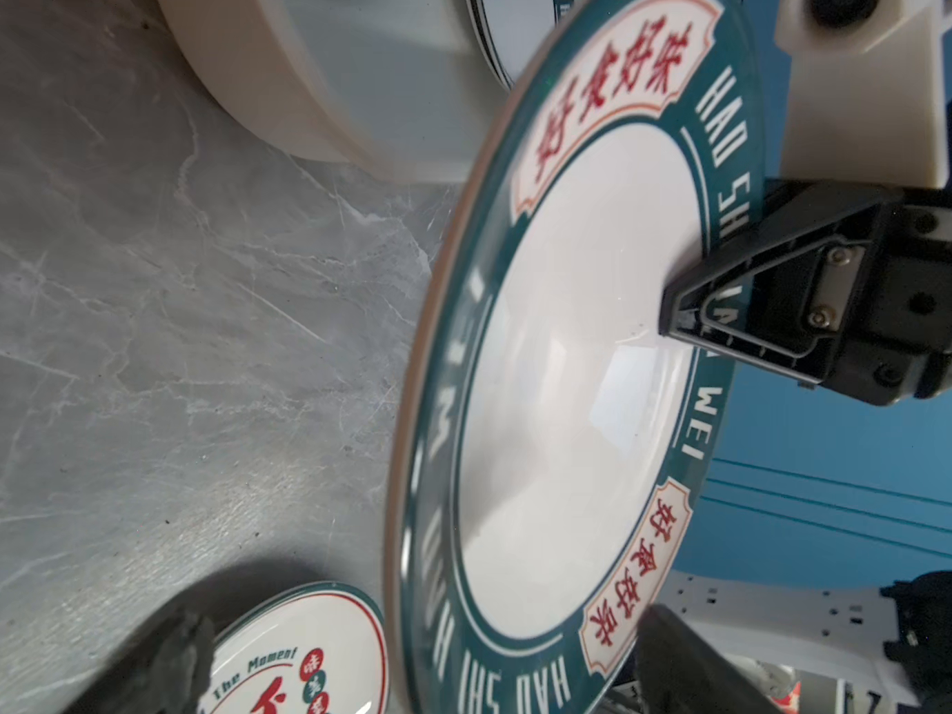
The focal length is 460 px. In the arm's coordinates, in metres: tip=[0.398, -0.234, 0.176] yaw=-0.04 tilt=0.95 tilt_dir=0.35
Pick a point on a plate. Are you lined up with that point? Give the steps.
Plate: pixel (560, 415)
Going straight down, the gripper lands at: (417, 637)
Gap right in the picture ≈ 0.052 m
Gap up in the picture ≈ 0.034 m
Picture right, in the arm's axes = (cos(yaw), sin(yaw)) = (cos(-0.04), sin(-0.04)) = (0.999, -0.040)
Picture up, in the arm's axes = (-sin(yaw), cos(yaw)) = (0.040, 0.999)
Move = gap right × picture right + gap up × picture up = 0.052 × (0.999, -0.040) + 0.034 × (0.040, 0.999) = (0.053, 0.032) m
Goal = tip + move = (0.398, -0.234) + (0.053, 0.032) = (0.451, -0.202) m
Distance to move = √(0.053² + 0.032²) = 0.062 m
Lined up (within 0.02 m)? 0.062 ≥ 0.02, so no
